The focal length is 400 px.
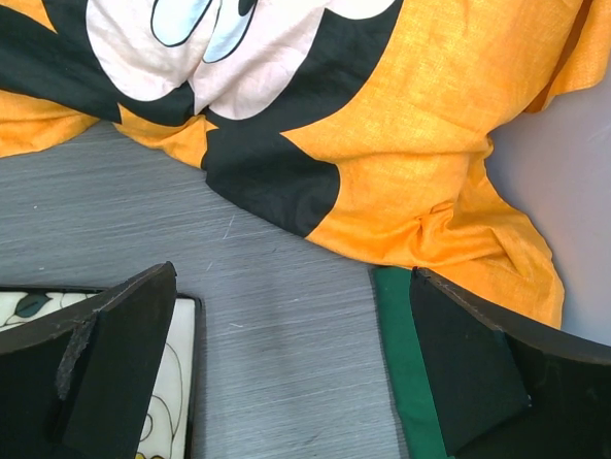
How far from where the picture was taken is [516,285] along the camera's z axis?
36.9cm

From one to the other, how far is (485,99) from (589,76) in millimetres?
73

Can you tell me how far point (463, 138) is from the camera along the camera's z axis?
311mm

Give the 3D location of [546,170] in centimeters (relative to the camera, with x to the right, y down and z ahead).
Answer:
(22.1, -5.4, 37.1)

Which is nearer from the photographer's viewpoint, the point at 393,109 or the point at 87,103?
the point at 393,109

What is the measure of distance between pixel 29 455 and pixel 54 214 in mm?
376

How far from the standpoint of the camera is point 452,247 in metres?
0.373

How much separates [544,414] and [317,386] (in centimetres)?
31.0

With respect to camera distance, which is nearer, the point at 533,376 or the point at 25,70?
the point at 533,376

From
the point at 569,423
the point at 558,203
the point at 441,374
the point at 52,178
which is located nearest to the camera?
the point at 569,423

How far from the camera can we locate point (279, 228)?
1.317 feet

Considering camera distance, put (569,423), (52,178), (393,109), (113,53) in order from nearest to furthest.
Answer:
1. (569,423)
2. (393,109)
3. (113,53)
4. (52,178)

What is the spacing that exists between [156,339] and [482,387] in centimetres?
9.6

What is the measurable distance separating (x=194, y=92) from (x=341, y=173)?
154mm

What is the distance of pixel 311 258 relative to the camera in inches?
15.54

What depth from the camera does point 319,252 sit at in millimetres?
397

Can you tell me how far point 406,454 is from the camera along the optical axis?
0.346m

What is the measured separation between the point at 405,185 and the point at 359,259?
0.082 m

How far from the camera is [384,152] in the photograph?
0.326 meters

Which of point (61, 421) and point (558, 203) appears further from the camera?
point (558, 203)

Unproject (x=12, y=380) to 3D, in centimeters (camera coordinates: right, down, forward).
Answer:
(-4.8, 2.5, 6.5)

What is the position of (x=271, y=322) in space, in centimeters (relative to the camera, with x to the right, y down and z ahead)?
(-3.1, 8.5, 37.2)

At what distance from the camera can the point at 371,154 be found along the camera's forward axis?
324 millimetres
